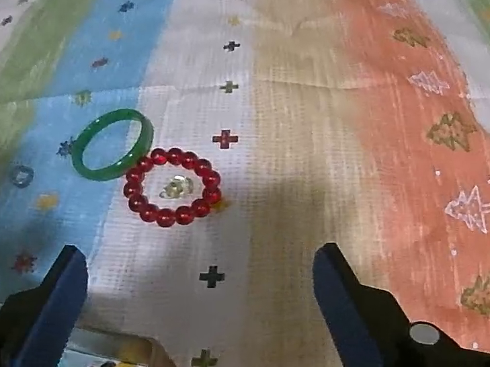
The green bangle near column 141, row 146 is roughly 0.075 metres across.
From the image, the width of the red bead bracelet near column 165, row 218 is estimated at 0.065 metres.
